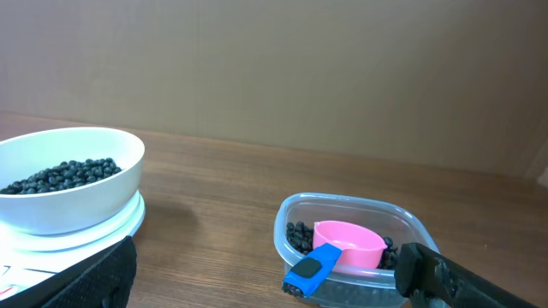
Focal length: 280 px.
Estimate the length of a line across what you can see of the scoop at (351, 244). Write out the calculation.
True span: about 6.9 cm
Opposite edges: (314, 239), (384, 249)
Apparent span = sqrt((384 - 314)^2 + (249 - 239)^2) = 71 px
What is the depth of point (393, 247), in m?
0.325
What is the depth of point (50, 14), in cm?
56.9
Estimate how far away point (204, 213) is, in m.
0.401
